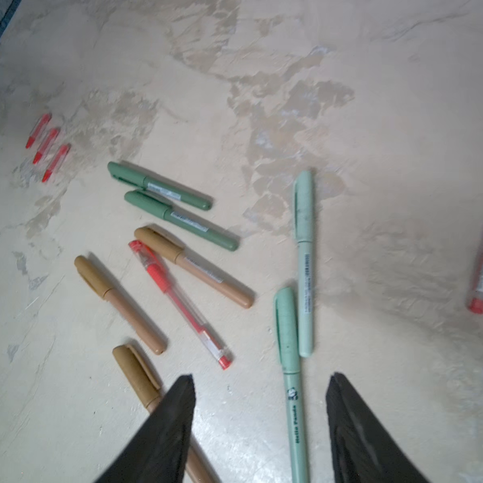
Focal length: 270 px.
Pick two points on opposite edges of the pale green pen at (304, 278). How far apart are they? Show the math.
True size ≈ 13.6 cm
Opposite edges: (302, 172), (307, 356)
Size in pixels = √((307 − 302)² + (356 − 172)²) = 184 px
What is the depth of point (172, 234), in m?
0.27
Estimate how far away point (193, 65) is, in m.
0.32
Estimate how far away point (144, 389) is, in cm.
22.7
